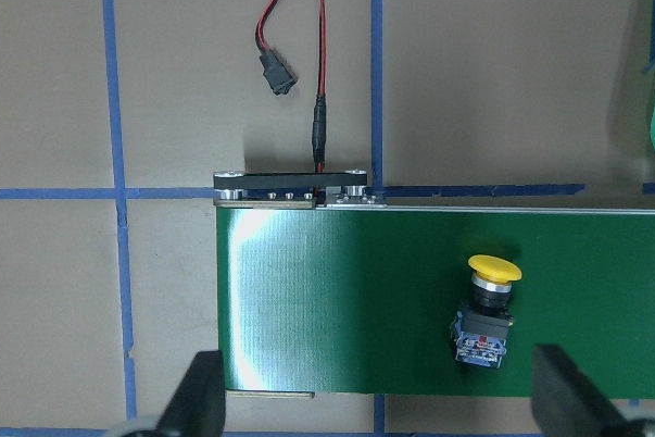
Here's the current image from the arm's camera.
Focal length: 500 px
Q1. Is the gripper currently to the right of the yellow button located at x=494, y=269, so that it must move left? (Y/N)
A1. N

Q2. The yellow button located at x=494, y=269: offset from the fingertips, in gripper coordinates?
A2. right by 10.5 cm; down by 3.4 cm; forward by 21.1 cm

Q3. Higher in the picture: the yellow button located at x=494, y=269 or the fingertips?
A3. the yellow button located at x=494, y=269

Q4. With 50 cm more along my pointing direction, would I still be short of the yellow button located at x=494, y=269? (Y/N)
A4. N

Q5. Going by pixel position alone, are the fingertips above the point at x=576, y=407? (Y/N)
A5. Y

